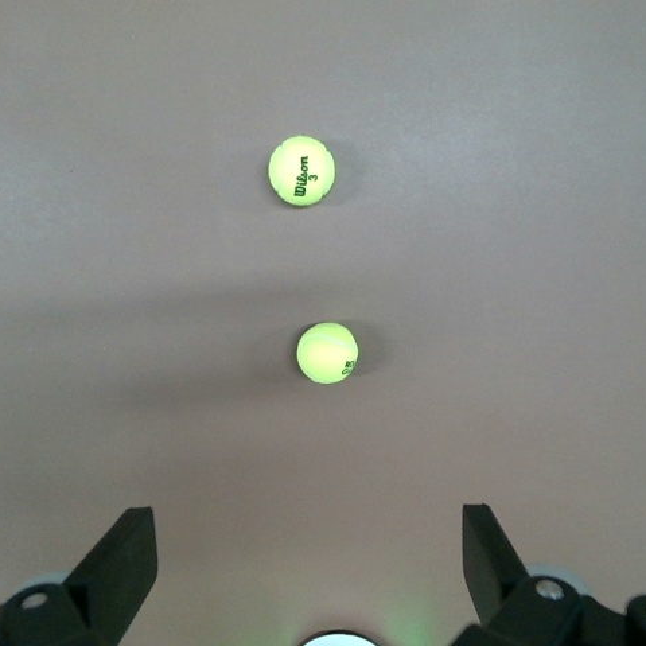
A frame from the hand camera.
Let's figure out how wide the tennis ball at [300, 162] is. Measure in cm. 6.6 cm.
